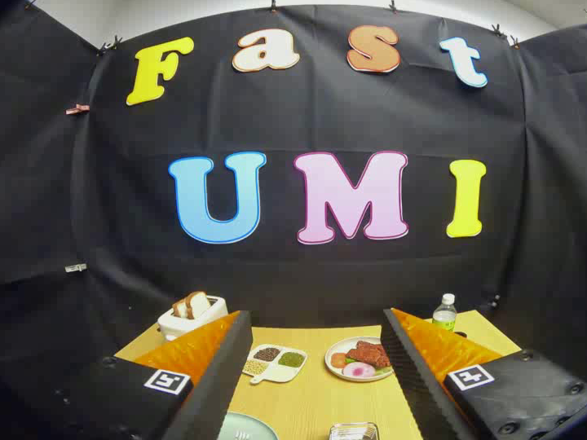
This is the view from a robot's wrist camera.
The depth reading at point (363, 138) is 75.0 cm.
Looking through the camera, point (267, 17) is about 69.4 cm away.
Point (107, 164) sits 79.2 cm from the camera.
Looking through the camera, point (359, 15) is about 67.8 cm away.
